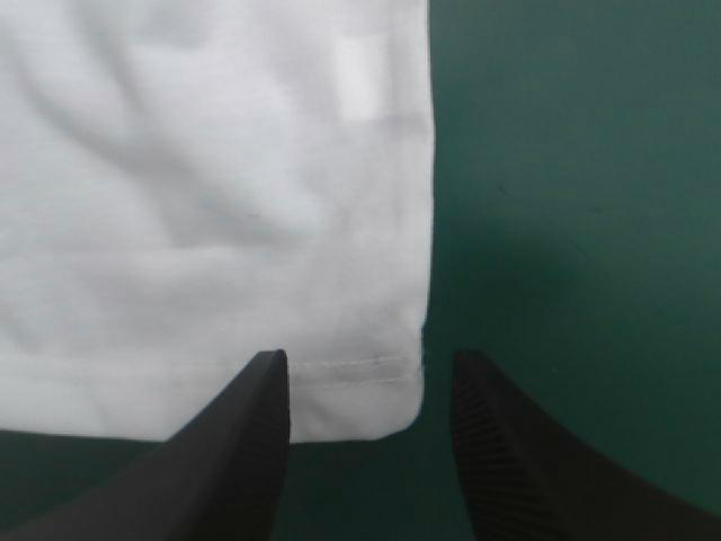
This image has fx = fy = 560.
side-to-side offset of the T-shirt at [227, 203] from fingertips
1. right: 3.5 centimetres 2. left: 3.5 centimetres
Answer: 2. left: 3.5 centimetres
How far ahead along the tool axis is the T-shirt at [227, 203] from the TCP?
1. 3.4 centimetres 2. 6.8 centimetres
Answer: 1. 3.4 centimetres
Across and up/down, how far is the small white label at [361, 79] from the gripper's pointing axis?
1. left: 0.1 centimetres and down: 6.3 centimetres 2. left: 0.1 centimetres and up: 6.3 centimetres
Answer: 2. left: 0.1 centimetres and up: 6.3 centimetres
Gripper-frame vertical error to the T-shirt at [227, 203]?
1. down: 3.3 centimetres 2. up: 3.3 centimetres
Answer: 2. up: 3.3 centimetres
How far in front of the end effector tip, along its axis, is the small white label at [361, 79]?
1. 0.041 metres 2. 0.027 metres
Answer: 1. 0.041 metres
